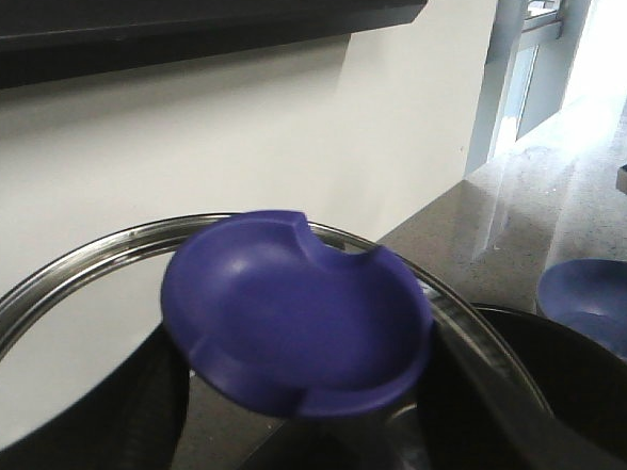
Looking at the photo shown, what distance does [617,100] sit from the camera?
1.415m

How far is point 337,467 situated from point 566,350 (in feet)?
0.629

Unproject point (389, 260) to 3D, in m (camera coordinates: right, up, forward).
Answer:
(0.019, -0.006, 0.129)

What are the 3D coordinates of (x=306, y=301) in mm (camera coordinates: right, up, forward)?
(-2, -15, 121)

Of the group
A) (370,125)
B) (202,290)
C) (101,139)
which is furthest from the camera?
(370,125)

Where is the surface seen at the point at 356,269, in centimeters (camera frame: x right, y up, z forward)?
(1.1, -0.8, 12.9)

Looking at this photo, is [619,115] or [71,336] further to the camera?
[619,115]

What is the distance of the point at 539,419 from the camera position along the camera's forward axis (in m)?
0.077

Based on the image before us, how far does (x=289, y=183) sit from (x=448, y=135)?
37.5cm

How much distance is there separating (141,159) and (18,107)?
0.297 feet

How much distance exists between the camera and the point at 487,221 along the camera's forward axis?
30.72 inches

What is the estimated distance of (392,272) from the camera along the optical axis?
125mm

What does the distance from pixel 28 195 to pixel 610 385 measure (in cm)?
39.5

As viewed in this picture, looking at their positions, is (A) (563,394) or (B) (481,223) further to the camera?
(B) (481,223)

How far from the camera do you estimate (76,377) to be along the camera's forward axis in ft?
1.257

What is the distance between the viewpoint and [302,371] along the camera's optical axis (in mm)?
106

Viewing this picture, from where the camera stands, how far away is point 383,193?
2.264ft

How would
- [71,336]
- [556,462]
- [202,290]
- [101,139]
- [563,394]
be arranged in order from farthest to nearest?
1. [563,394]
2. [71,336]
3. [101,139]
4. [202,290]
5. [556,462]

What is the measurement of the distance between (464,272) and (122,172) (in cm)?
45.1

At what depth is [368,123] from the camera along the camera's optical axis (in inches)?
23.42

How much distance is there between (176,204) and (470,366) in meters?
0.346

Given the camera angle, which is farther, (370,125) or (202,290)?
(370,125)

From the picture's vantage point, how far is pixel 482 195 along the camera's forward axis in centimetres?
85.5
